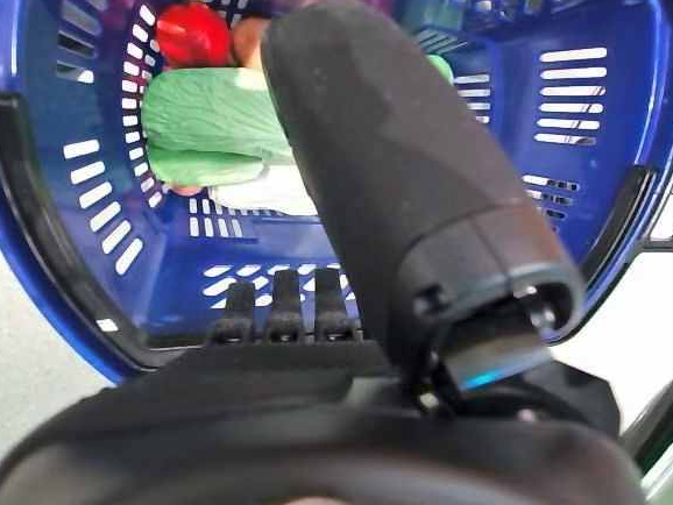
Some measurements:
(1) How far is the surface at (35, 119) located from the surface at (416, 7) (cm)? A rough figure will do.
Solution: 27 cm
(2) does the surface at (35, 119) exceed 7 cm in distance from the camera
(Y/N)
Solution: Y
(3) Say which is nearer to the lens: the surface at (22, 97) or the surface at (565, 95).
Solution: The surface at (22, 97)
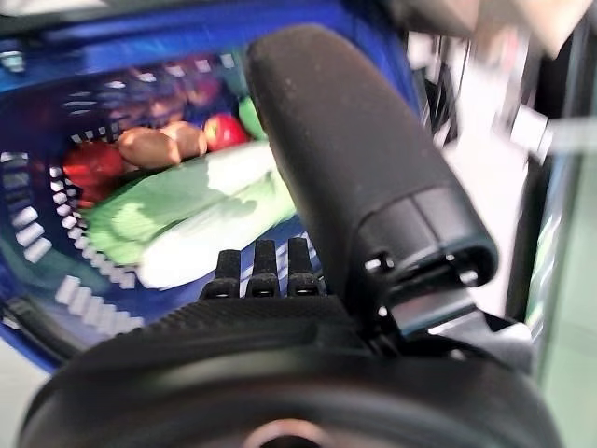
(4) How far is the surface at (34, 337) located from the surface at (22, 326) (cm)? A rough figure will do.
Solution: 1 cm
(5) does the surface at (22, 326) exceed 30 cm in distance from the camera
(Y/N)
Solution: N
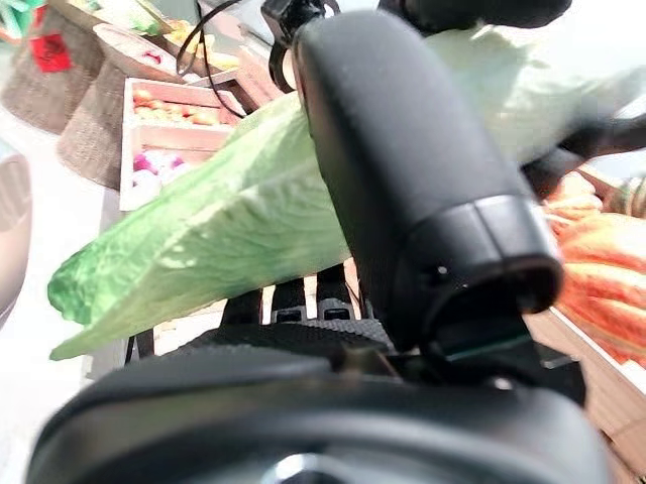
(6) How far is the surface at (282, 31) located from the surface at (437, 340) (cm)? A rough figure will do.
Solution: 23 cm
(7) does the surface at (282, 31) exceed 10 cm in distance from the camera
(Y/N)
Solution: Y
